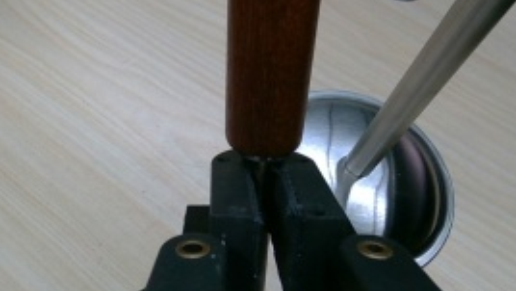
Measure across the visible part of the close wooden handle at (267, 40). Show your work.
Physical size ~ 1.6 cm
Edges: (227, 40), (312, 42)
Size in the image = sqrt((312 - 227)**2 + (42 - 40)**2) = 85 px
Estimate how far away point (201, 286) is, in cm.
6.2
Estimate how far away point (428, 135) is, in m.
0.315
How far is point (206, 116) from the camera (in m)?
0.309
